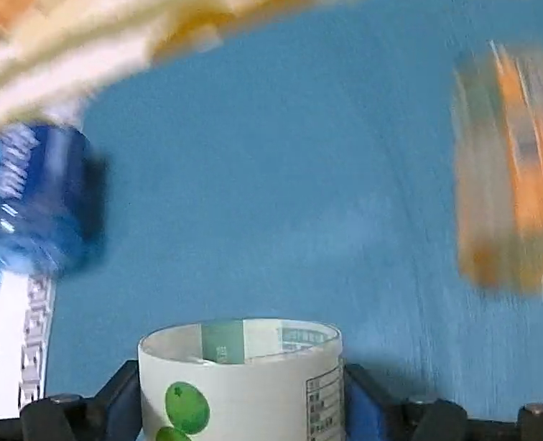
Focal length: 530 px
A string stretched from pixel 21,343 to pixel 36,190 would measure 0.109 meters.
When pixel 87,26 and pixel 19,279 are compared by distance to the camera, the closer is pixel 19,279.
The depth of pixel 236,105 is 0.323 meters.
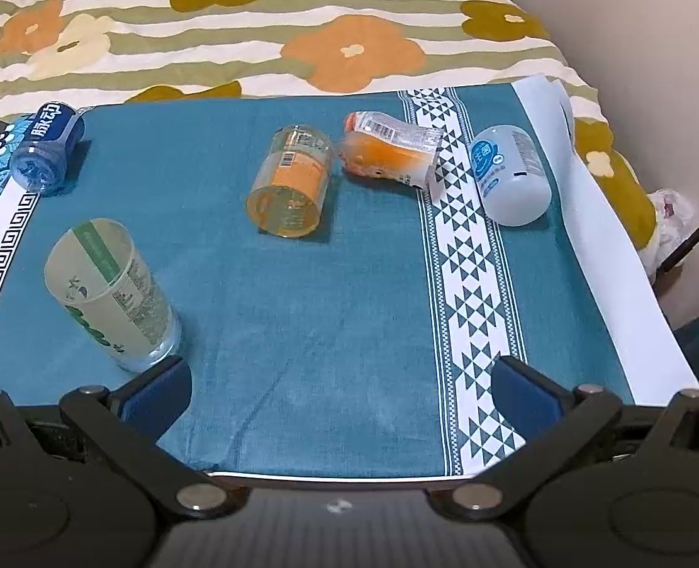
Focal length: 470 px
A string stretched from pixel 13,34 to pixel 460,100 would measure 1.283 meters.
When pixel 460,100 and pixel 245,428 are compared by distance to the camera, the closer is pixel 245,428.
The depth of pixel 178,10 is 0.949 meters.
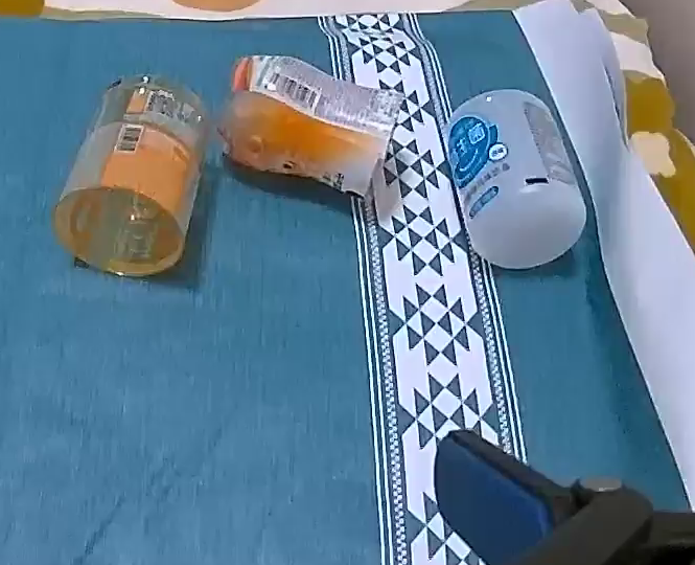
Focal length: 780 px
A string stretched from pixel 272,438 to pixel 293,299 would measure 0.072 meters.
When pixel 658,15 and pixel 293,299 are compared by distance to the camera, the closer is pixel 293,299.
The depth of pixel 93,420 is 0.315 meters.
